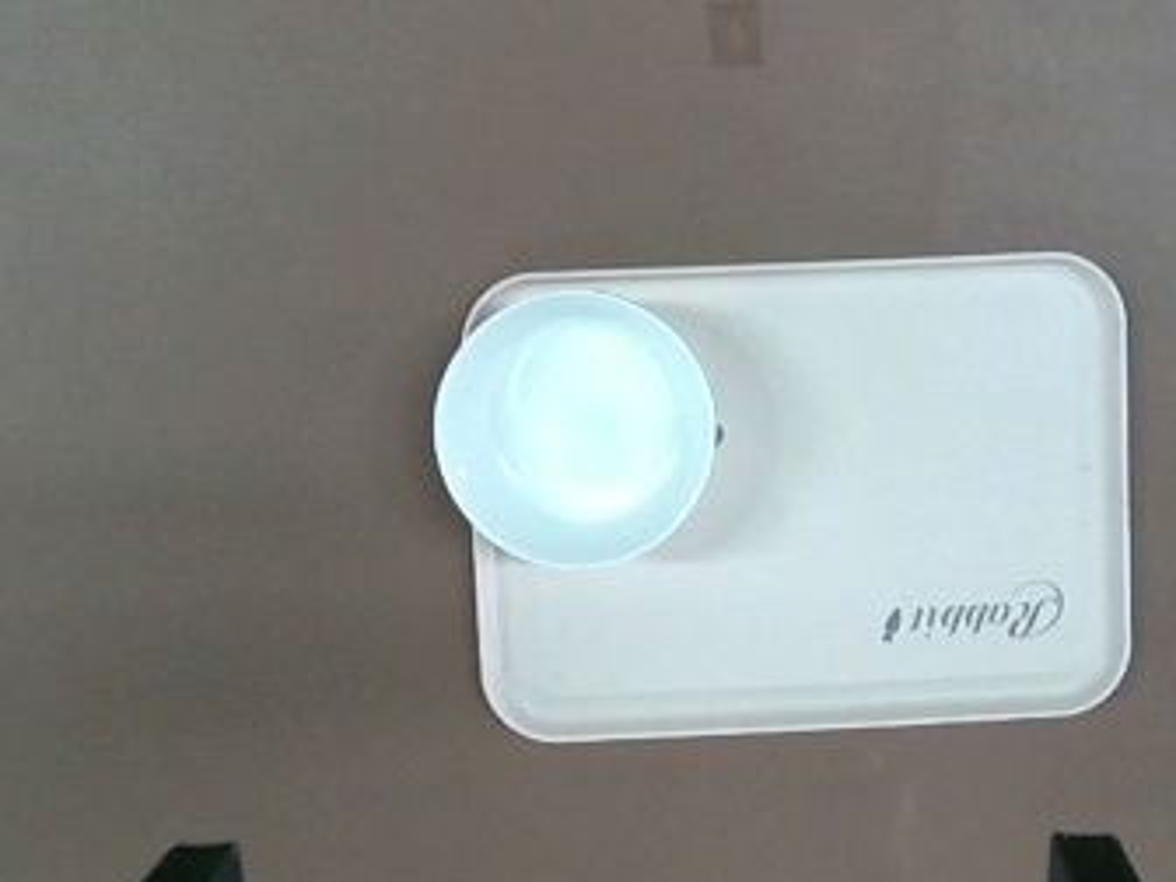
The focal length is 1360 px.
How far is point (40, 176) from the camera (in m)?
0.612
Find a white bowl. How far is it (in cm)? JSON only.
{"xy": [575, 425], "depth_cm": 60.8}
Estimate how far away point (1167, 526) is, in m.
0.644
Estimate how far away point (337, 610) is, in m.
0.632
